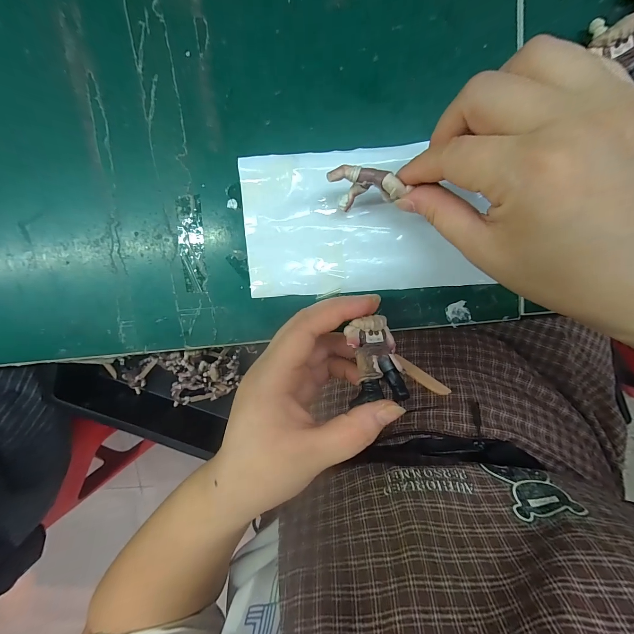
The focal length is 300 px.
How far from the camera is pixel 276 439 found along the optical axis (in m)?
0.158

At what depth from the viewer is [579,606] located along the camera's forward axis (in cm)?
13.6

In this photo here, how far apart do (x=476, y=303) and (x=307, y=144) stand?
0.546 feet

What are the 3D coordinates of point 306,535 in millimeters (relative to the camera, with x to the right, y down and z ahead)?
(-7, 141, 193)

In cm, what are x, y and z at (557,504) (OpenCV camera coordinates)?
(14.8, 11.6, 18.5)

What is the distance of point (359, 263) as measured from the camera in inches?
8.68

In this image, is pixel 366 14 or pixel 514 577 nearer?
pixel 514 577

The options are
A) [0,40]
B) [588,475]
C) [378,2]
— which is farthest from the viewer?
[588,475]

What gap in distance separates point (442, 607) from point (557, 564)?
6.2 cm

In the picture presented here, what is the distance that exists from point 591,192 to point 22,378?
2.280 feet

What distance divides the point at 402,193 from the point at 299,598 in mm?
232

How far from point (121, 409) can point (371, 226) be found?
21.90 inches

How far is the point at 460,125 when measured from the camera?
0.137 metres

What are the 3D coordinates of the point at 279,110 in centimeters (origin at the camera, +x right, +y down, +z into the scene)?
(-2.6, -14.3, 20.8)

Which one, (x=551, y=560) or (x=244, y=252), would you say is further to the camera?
(x=244, y=252)

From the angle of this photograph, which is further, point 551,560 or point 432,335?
point 432,335

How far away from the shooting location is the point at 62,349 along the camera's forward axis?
0.244m

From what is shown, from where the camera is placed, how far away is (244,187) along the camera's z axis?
21.7cm

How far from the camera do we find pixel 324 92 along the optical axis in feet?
0.673

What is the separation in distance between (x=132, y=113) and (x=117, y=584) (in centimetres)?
35.2

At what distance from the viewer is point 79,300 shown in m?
0.237

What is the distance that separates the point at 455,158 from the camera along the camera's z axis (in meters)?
0.135

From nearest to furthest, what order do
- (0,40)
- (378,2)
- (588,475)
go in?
(378,2) → (0,40) → (588,475)
